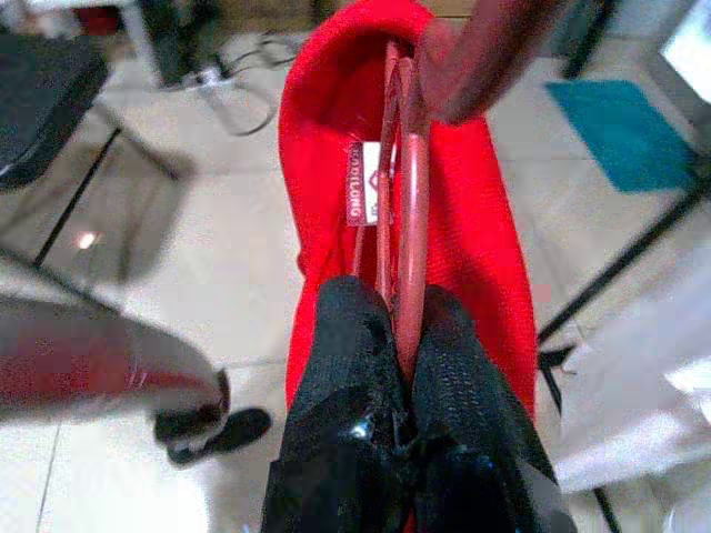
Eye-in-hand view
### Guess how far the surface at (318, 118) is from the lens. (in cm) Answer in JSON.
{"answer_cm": 17.6}

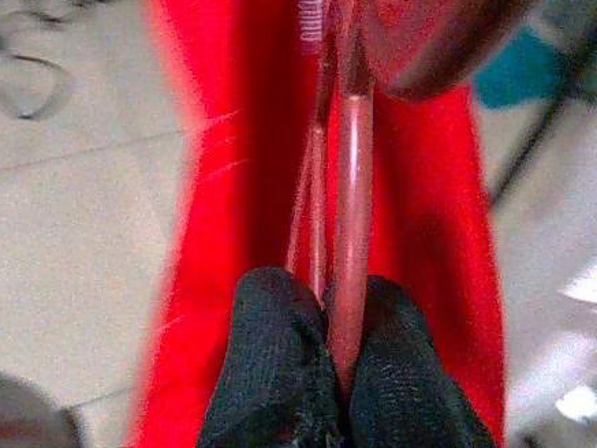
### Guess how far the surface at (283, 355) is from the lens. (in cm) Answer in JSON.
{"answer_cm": 6.6}

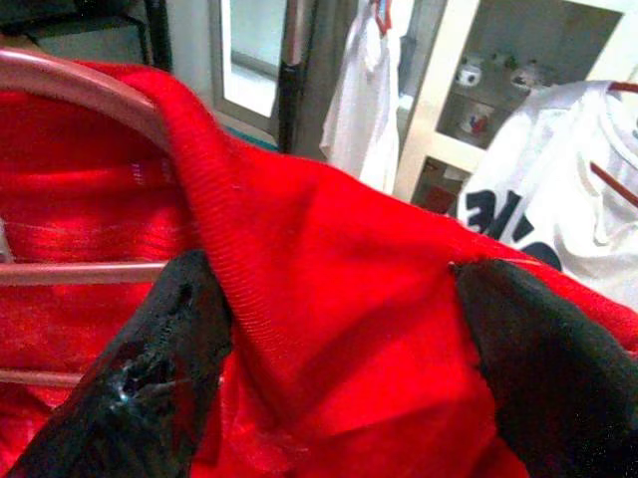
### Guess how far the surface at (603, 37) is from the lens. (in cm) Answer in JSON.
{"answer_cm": 72.7}

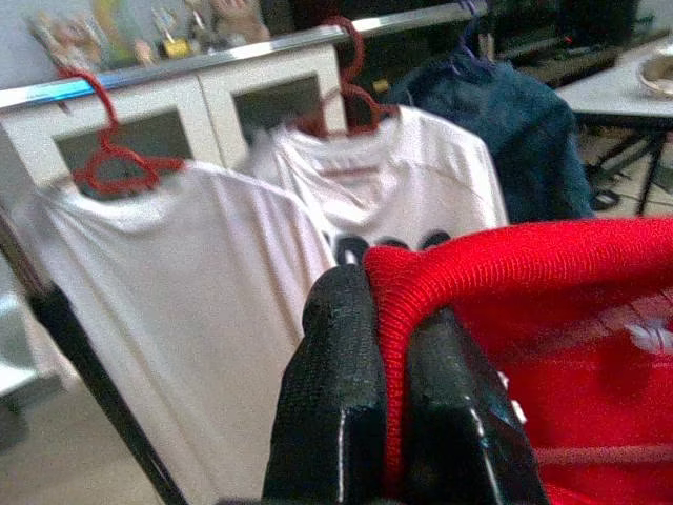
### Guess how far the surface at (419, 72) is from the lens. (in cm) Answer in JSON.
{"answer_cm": 70.0}

